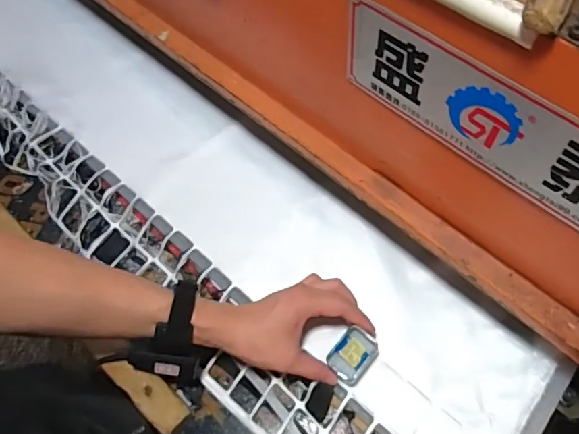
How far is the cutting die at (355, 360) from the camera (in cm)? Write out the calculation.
Opposite edges: (369, 335), (337, 379)
Actual size: about 5.9 cm
Apparent size = sqrt((369 - 337)^2 + (379 - 335)^2) = 54 px
Focal length: about 480 px
Depth = focal length * actual size / apparent size = 480 * 5.9 / 54 = 52.4 cm
